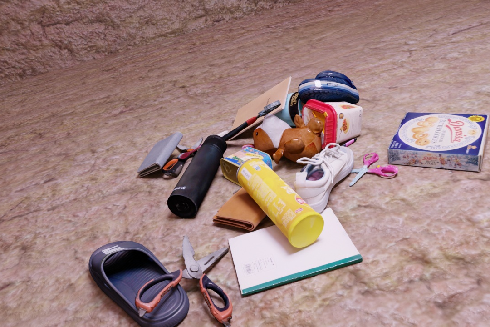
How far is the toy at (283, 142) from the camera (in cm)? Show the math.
Edge pixels: (253, 139), (321, 139)
Real span across the view: about 16.7 cm
Span in the image = 321 - 253 = 68 px
Focal length: about 420 px
Distance = focal length * real span / span in the image = 420 * 16.7 / 68 = 103.1 cm
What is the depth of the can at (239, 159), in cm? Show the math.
Edge pixels: (223, 175), (267, 153)
Real span across the view: about 11.7 cm
Span in the image = sqrt((267 - 223)^2 + (175 - 153)^2) = 49 px
Distance = focal length * real span / span in the image = 420 * 11.7 / 49 = 100.3 cm
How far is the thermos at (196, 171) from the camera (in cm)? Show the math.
Edge pixels: (217, 135), (177, 216)
Real span across the view: about 21.3 cm
Span in the image = sqrt((217 - 177)^2 + (216 - 135)^2) = 90 px
Distance = focal length * real span / span in the image = 420 * 21.3 / 90 = 99.4 cm
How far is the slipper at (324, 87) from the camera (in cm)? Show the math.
Edge pixels: (297, 90), (358, 92)
Real span across the view: about 16.2 cm
Span in the image = sqrt((358 - 297)^2 + (92 - 90)^2) = 61 px
Distance = focal length * real span / span in the image = 420 * 16.2 / 61 = 111.5 cm
